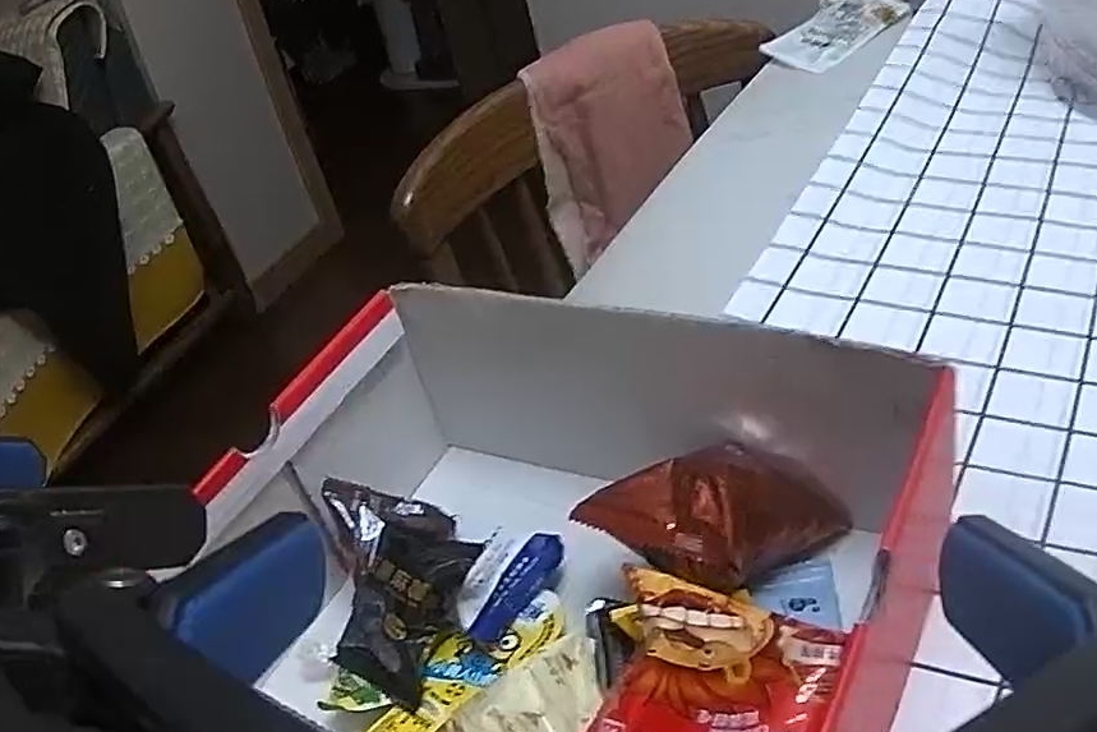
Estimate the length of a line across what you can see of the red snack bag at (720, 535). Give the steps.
Real size ≈ 5.9 cm
Edge pixels: (680, 458), (746, 584)
Size in the image = √((746 − 680)² + (584 − 458)²) = 142 px
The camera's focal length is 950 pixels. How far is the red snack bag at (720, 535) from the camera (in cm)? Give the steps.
Distance from the camera = focal length × real size / size in the image = 950 × 5.9 / 142 = 39.5 cm
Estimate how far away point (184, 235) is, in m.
1.82
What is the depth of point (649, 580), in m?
0.32
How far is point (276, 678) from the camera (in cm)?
40.3
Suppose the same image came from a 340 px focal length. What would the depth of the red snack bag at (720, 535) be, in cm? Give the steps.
Distance from the camera = focal length × real size / size in the image = 340 × 5.9 / 142 = 14.1 cm
